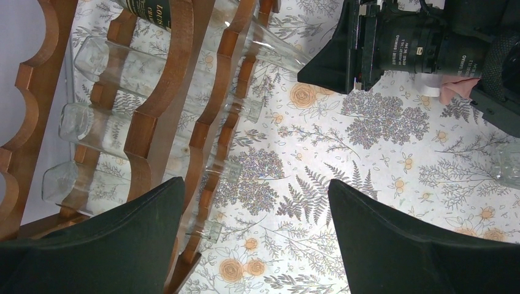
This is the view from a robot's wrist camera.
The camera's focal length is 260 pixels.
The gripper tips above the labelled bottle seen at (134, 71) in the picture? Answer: No.
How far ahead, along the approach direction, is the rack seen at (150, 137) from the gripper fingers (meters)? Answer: 0.033 meters.
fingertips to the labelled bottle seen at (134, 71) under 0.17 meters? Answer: No.
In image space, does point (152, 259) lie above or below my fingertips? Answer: Below.
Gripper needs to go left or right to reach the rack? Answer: Left.
